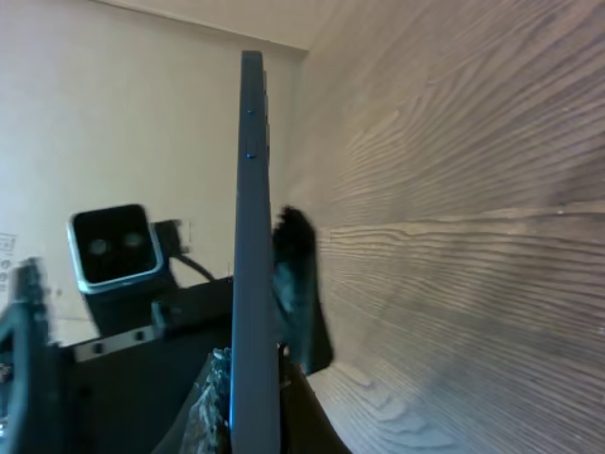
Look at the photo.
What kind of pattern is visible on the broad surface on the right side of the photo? The surface has a wood-grain pattern.
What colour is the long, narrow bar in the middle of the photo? The bar is dark blue-grey.
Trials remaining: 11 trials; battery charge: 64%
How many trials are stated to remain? 11 trials
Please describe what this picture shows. The picture shows a tilted close-up view of a long, narrow bar in front of blurred dark equipment, with a broad grained surface on one side and a pale area on the other.
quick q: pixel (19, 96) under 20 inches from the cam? no
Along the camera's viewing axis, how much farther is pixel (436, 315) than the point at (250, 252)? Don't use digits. ten inches
